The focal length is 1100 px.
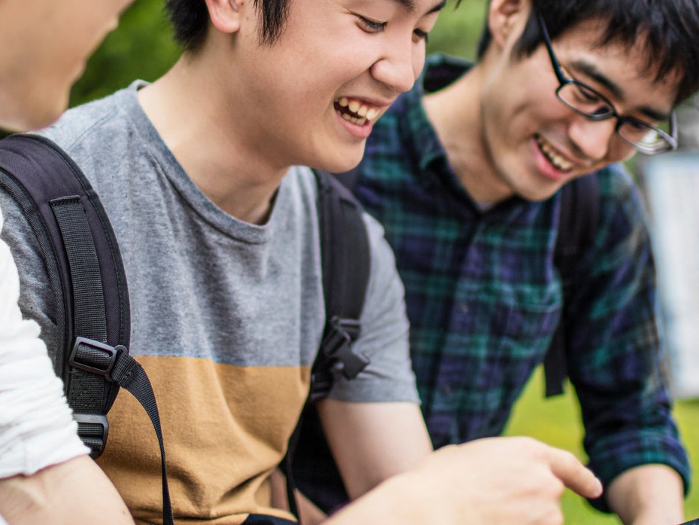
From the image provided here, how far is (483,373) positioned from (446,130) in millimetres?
589

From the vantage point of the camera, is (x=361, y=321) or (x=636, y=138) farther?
(x=636, y=138)

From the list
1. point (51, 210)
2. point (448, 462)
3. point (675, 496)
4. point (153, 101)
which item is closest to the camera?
point (448, 462)

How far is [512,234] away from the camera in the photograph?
8.72 feet

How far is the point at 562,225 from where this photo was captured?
106 inches

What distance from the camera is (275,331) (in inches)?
77.9

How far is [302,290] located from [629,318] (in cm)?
100

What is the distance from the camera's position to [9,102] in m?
1.15

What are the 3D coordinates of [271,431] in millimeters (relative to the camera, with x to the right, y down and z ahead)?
(-140, 298, 1984)

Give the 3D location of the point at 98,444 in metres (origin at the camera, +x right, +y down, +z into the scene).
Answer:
(-0.37, 0.27, 1.64)

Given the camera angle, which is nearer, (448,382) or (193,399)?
(193,399)

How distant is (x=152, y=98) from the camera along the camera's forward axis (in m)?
1.98

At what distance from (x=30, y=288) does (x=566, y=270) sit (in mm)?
1475

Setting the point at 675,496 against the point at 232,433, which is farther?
the point at 675,496

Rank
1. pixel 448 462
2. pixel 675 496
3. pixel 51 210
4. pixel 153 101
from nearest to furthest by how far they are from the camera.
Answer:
pixel 448 462
pixel 51 210
pixel 153 101
pixel 675 496

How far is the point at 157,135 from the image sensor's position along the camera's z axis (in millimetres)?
1917

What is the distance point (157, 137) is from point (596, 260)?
1258 mm

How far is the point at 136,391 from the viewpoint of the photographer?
1.69 m

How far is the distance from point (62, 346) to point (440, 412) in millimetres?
1202

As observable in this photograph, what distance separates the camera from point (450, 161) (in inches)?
104

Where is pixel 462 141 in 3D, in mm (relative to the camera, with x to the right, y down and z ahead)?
(272, -292, 2666)

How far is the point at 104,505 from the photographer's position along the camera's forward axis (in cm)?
145

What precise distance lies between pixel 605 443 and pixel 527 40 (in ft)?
3.17
